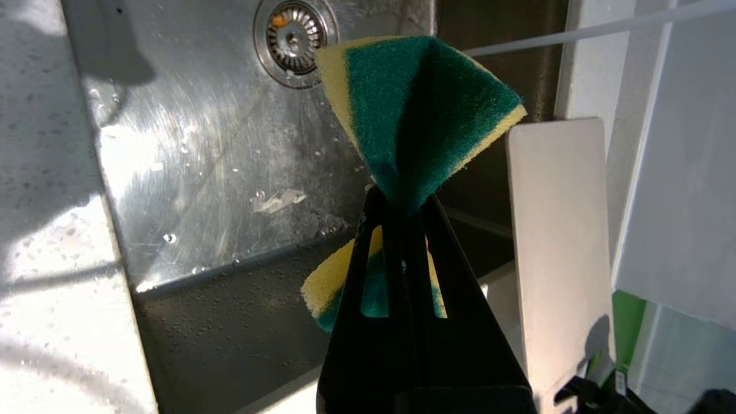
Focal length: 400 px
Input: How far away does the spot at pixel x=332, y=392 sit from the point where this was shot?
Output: 7 cm
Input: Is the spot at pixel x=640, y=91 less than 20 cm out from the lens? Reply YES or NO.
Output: NO
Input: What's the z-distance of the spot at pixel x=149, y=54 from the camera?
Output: 38 cm
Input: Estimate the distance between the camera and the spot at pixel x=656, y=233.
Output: 61 cm
